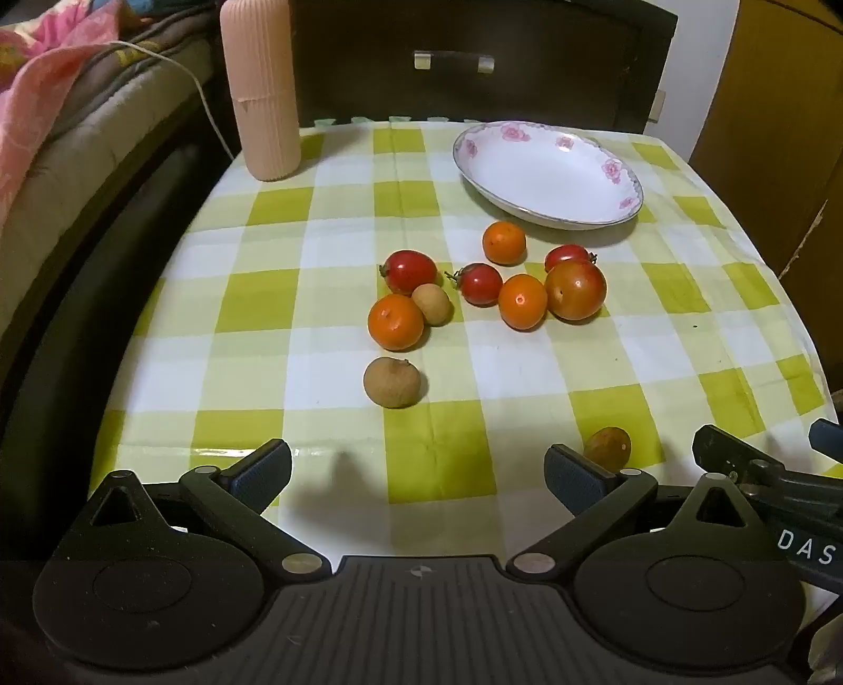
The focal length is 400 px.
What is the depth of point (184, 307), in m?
0.246
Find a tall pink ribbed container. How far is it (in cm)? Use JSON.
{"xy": [261, 90], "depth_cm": 25.4}
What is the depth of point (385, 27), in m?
0.322
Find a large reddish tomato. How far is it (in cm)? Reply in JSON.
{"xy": [576, 290], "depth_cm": 23.5}
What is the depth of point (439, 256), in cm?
28.7
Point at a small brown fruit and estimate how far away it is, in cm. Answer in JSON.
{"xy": [609, 447], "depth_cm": 19.0}
